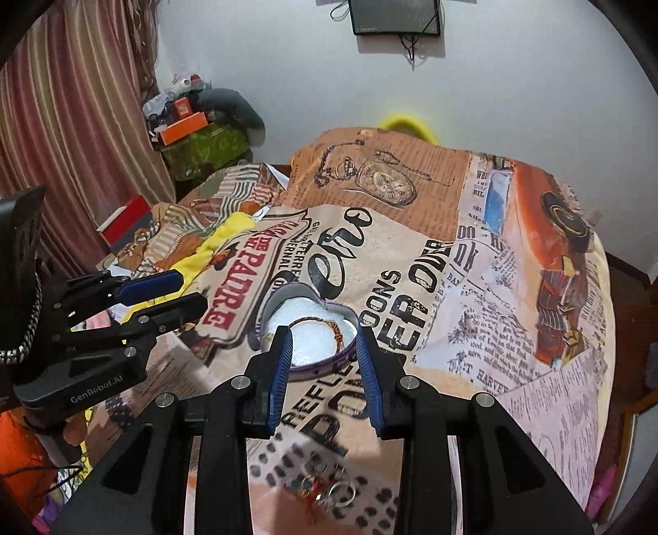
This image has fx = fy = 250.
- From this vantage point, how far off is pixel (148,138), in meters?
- I'd estimate 1.237 m.
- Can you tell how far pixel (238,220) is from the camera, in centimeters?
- It's about 57.7 cm away.
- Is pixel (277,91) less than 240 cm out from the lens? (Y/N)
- Y
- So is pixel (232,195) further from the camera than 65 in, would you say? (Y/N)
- N
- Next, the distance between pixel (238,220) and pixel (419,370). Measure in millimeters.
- roughly 513 mm
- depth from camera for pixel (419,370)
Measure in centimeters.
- About 20.8 cm from the camera.
